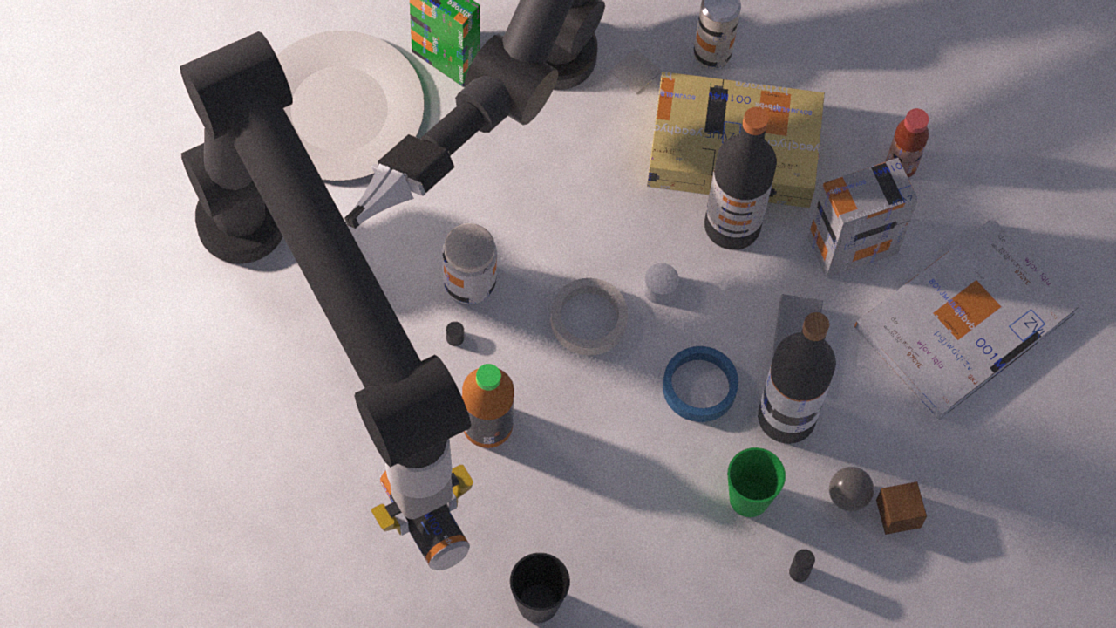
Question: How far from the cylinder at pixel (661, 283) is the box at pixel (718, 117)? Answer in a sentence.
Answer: In the real scene, the box at pixel (718, 117) and the cylinder at pixel (661, 283) are separated by 0.8 ft, point to point.

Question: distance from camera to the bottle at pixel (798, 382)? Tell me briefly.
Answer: The depth of the bottle at pixel (798, 382) is 9.9 ft.

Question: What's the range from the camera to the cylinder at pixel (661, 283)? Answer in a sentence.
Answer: The depth at the cylinder at pixel (661, 283) is 10.7 ft.

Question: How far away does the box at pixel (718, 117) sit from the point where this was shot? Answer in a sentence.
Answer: The z-distance from the camera to the box at pixel (718, 117) is 10.9 ft.

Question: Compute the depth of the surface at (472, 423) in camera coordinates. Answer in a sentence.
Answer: The range from the camera to the surface at (472, 423) is 10.3 ft.

